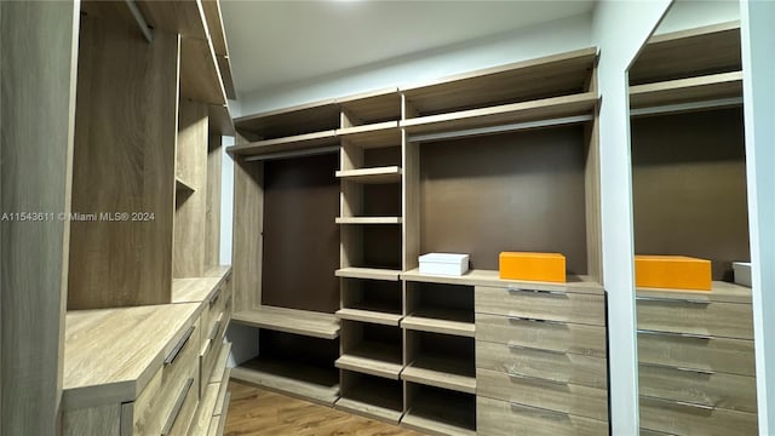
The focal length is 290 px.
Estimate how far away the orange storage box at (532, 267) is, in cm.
154.7
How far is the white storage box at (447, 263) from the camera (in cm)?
177.2
